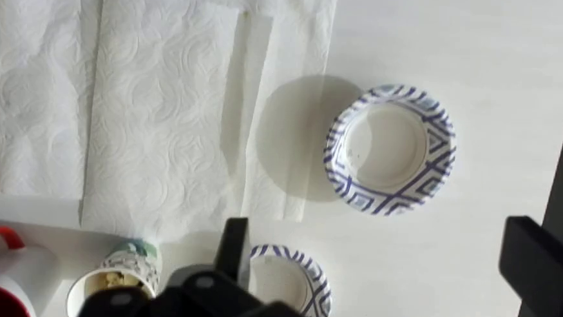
<question>Give me the depth of pixel (142, 68). I need it in centimetres. Tell me briefly.</question>
<answer>About 52.0 centimetres from the camera.</answer>
<question>Camera distance of pixel (285, 110), in centimetres? Tell me briefly.</question>
<answer>Approximately 53.9 centimetres.</answer>
<question>Estimate the true distance between pixel (142, 68) and pixel (71, 102). I need it in centimetres. Tell me briefly.</question>
<answer>I'd say 8.7 centimetres.</answer>
<question>distance camera pixel (296, 143)
I need it in centimetres. Tell me briefly.</question>
<answer>54.8 centimetres.</answer>
<question>How far off is pixel (71, 102) from whoever took this picture, in centimetres? Tell me briefly.</question>
<answer>Around 52.5 centimetres.</answer>
<question>distance from camera to pixel (484, 314), in centimetres? Tell me briefly.</question>
<answer>61.7 centimetres or so.</answer>
